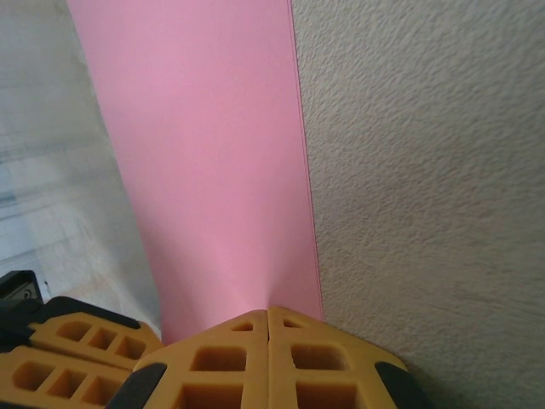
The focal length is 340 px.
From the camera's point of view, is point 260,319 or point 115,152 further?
point 115,152

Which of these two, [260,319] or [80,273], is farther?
[80,273]

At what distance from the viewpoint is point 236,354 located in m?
0.072

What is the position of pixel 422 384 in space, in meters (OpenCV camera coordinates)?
(0.029, 0.035, 0.063)

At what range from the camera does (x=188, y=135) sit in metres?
0.091

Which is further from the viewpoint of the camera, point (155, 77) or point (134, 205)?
point (134, 205)

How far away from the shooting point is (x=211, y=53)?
2.90 inches

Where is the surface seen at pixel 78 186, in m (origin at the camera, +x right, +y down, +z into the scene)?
(-0.119, -0.010, 0.207)

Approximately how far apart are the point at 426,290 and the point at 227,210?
5.2 cm

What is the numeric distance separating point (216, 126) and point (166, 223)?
0.055 metres

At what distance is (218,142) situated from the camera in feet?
0.271

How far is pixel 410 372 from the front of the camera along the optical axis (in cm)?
6.4

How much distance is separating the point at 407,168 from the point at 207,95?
5.0 centimetres

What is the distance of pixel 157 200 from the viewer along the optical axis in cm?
12.2

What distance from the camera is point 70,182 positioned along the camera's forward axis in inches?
8.71

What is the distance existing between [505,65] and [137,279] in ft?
0.592

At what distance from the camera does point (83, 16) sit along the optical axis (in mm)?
118
